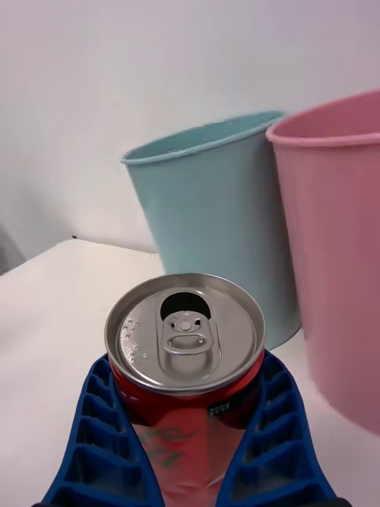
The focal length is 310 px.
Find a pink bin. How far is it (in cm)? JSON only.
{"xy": [328, 171], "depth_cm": 15.3}
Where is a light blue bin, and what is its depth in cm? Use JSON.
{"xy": [221, 198], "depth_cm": 24.7}
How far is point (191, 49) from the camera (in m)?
0.36
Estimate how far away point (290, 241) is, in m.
0.22
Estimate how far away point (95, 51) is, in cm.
45.3
